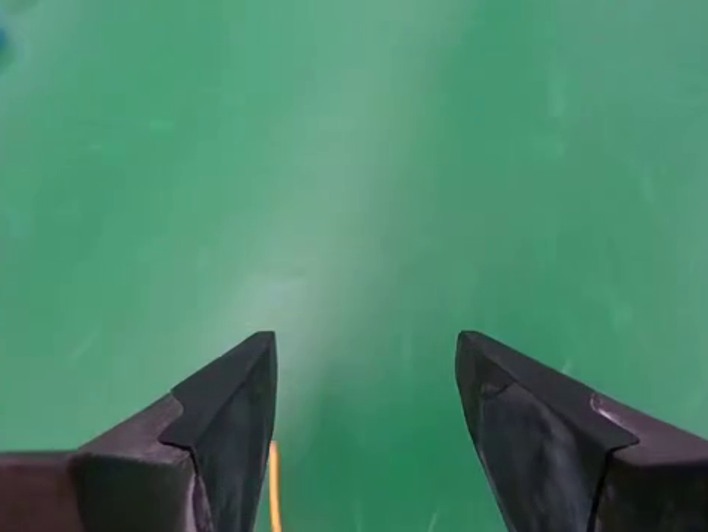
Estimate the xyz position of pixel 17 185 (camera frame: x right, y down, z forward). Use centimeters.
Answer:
(-12.7, -3.0, 17.3)

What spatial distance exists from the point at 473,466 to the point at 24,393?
14.7 centimetres

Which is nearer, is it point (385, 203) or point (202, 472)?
point (202, 472)

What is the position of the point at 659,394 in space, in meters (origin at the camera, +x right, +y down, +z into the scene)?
(0.094, 0.040, 0.154)

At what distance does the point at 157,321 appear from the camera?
0.16 m

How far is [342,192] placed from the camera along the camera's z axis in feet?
0.57

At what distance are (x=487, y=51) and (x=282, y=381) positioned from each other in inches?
5.67

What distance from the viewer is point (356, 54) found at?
7.43 inches

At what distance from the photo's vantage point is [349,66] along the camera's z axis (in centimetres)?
18.7

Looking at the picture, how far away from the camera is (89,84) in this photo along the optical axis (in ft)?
0.61

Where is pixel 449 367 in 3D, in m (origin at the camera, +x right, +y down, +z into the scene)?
(0.030, 0.032, 0.156)

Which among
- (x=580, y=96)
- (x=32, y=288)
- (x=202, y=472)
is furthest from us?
(x=580, y=96)

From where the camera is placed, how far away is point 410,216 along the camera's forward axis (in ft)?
0.56

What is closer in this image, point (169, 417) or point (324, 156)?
point (169, 417)

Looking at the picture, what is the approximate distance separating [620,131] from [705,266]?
0.05 meters

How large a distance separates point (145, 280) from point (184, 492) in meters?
0.12

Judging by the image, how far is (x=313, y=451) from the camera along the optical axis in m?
0.15

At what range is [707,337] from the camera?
0.16 metres

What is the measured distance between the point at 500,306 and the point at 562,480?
0.10 metres

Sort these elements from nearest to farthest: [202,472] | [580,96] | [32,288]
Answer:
[202,472]
[32,288]
[580,96]

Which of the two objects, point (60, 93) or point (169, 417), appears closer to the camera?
point (169, 417)

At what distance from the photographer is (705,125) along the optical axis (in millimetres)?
181

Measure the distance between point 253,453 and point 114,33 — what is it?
0.19 metres
